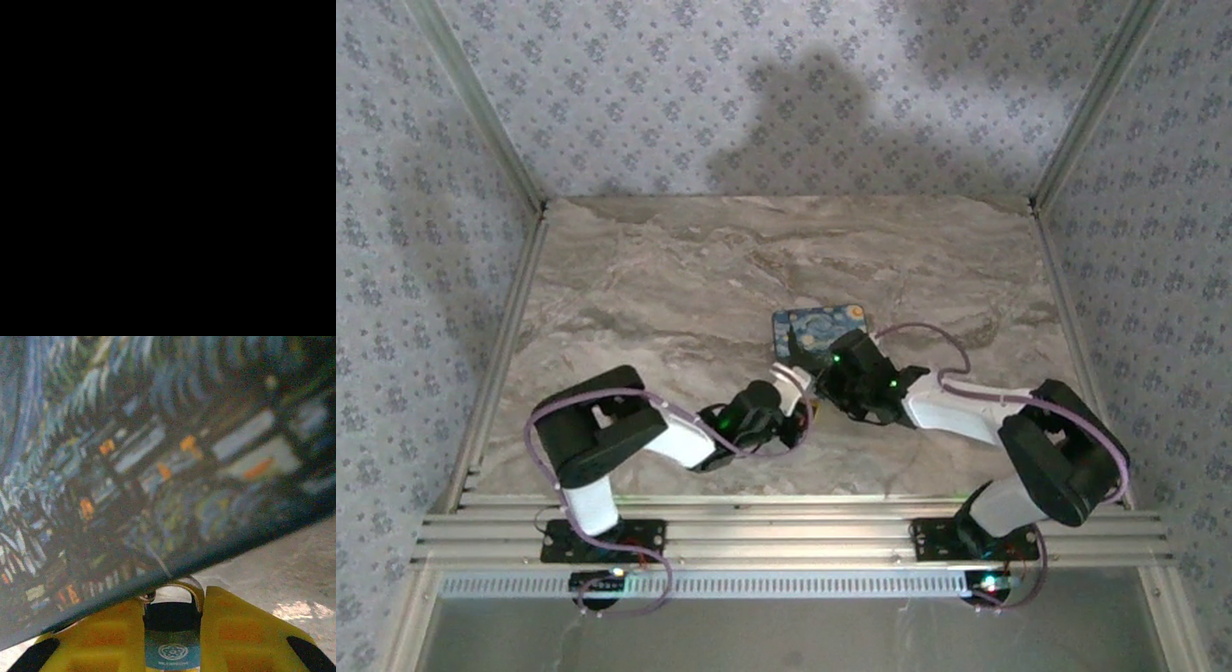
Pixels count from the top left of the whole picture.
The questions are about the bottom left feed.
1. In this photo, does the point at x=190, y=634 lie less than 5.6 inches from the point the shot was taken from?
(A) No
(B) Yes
(B) Yes
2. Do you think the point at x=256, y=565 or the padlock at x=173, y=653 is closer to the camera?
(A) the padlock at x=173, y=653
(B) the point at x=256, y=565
(A) the padlock at x=173, y=653
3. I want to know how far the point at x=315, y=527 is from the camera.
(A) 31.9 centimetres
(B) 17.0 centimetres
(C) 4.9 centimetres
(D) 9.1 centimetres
(D) 9.1 centimetres
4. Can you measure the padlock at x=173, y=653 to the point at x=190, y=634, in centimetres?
0.8 centimetres
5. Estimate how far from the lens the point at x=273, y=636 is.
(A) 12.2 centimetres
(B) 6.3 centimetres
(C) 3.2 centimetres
(B) 6.3 centimetres
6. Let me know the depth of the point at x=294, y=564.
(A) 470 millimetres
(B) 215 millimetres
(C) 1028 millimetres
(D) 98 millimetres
(D) 98 millimetres
